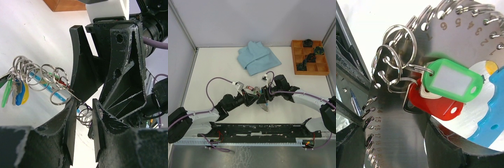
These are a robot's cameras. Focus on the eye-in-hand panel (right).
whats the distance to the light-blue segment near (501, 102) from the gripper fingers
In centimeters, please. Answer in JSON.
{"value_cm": 8.6}
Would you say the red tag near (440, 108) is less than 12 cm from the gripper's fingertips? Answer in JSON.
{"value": true}
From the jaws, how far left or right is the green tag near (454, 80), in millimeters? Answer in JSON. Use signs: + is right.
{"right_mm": 38}
